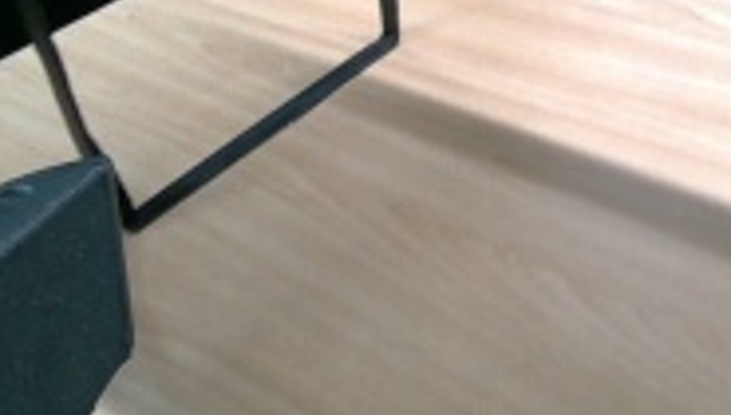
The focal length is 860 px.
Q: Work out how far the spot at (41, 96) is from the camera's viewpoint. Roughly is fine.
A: roughly 48 centimeters
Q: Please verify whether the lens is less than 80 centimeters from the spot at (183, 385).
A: yes
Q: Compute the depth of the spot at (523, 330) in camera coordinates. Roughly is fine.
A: roughly 31 centimeters
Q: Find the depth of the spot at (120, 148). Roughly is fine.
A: roughly 44 centimeters
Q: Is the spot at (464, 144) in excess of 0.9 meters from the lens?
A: no
